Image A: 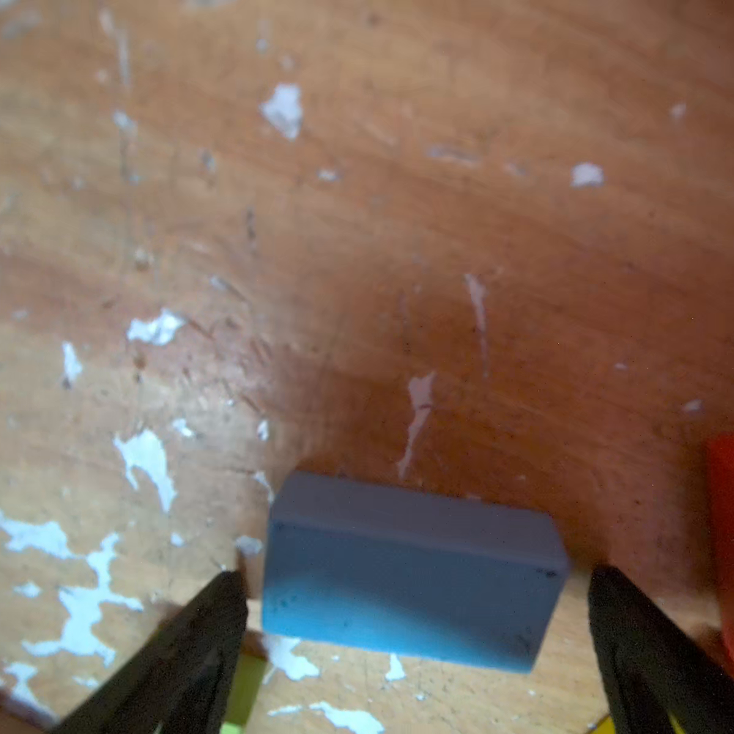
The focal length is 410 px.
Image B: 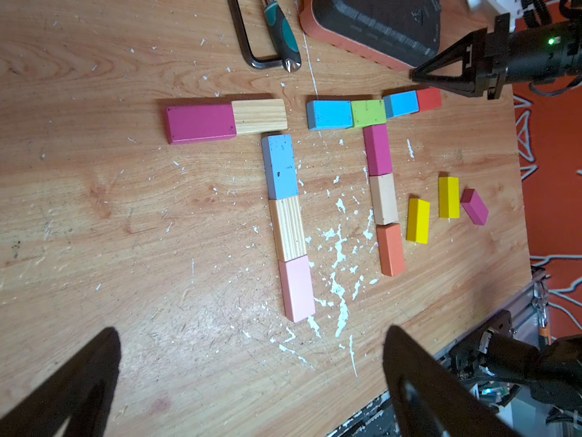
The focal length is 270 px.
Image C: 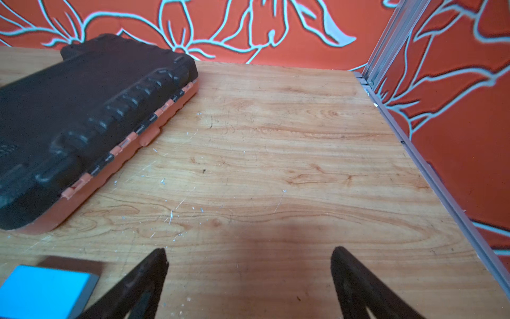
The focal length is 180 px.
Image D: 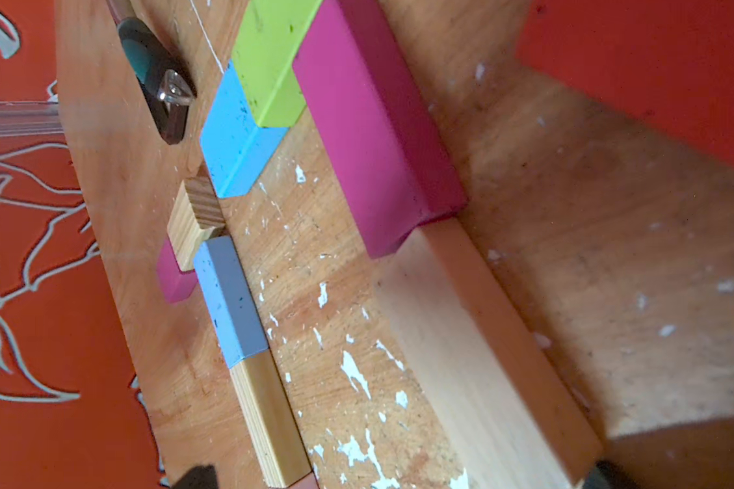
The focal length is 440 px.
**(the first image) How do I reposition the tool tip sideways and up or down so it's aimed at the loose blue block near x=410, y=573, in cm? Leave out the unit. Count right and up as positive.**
[-0.2, 1.8]

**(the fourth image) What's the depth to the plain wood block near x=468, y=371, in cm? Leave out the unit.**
10.1

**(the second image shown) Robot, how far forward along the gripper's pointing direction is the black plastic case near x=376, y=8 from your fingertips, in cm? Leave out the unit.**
27.5

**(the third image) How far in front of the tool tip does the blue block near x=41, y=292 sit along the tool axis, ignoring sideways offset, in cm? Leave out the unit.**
1.1

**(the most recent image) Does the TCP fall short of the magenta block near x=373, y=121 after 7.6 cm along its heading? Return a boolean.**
false

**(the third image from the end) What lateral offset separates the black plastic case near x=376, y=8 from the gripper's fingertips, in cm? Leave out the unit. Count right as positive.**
13.3

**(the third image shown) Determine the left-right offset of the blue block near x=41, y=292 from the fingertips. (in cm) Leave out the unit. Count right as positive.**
-15.3

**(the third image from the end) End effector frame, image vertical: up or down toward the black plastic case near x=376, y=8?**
up

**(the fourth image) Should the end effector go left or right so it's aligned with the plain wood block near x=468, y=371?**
right

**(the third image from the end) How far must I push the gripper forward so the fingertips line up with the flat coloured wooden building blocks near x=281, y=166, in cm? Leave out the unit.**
19.2

